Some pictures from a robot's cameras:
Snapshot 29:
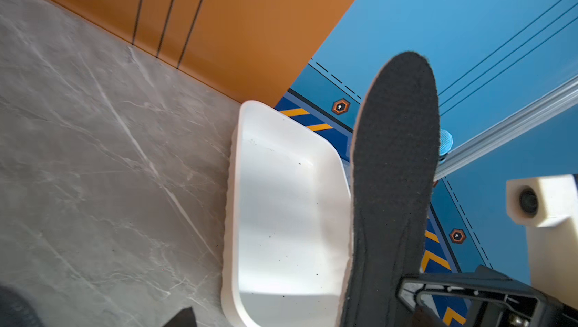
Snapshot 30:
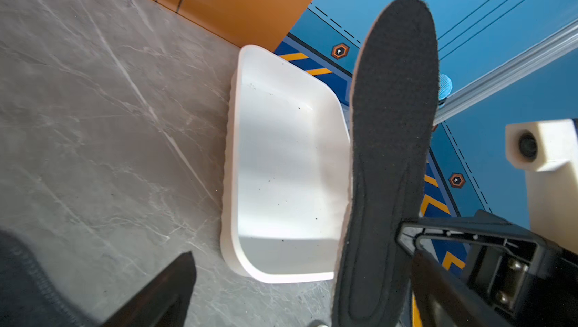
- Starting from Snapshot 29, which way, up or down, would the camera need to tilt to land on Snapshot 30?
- Down
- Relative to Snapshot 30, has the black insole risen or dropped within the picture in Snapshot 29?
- Dropped
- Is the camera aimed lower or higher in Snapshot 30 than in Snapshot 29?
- Lower
